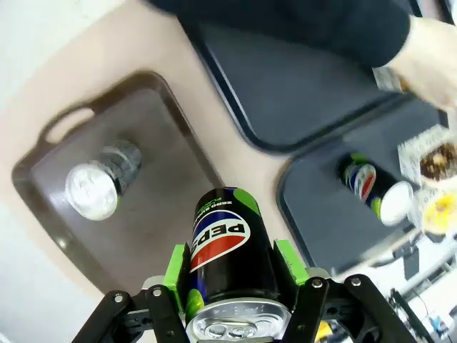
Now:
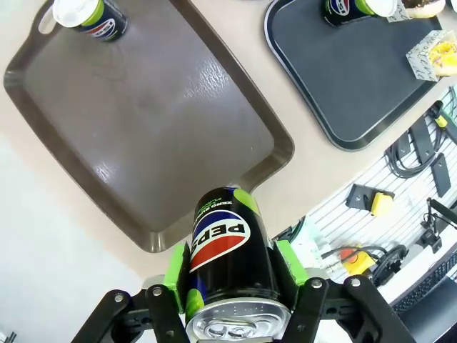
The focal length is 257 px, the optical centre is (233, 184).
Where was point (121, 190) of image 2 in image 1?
[127, 287]
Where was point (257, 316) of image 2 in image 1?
moved
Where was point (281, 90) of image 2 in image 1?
[279, 235]
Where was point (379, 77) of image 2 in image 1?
[371, 222]
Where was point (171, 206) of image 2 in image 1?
hidden
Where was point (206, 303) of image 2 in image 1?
on the gripper
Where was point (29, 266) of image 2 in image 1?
[33, 310]
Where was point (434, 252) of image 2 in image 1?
hidden
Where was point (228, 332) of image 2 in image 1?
moved
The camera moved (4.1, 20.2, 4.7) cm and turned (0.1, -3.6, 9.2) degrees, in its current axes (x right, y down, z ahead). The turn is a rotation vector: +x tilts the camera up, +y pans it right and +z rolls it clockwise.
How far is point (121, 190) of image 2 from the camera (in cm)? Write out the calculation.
In image 1: (127, 287)
Lens distortion: too large to triangulate
Depth by eye: about 37.5 cm
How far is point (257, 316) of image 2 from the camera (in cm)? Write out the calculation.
In image 1: it moved, so can't triangulate
Depth by eye: about 9.6 cm
